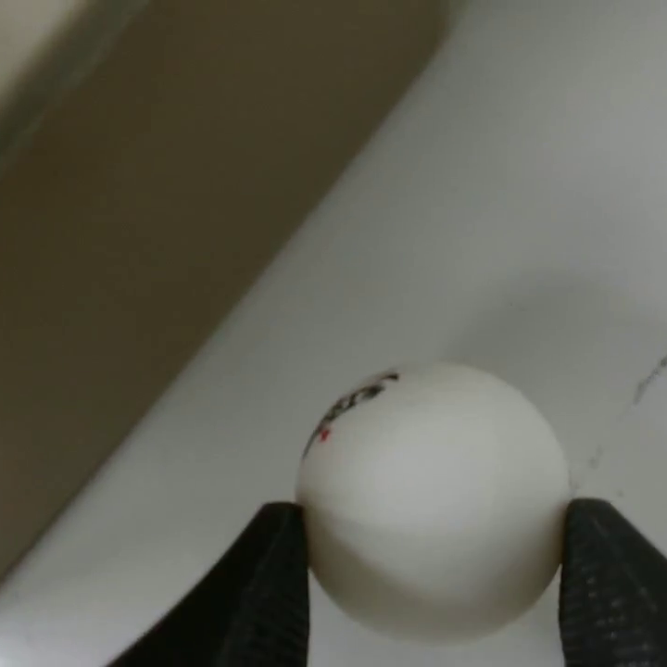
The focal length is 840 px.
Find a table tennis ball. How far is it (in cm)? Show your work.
Position in the image: (435, 471)
Opposite edges: (299, 480), (562, 523)
Span in pixels = √((562 - 299)² + (523 - 480)²) = 266 px
Real span ≈ 3.6 cm
Distance from the camera = focal length · real span / span in pixels = 840 · 3.6 / 266 = 11.4 cm
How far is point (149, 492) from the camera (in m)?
0.165
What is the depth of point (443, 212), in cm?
17.1
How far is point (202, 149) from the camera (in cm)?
11.6
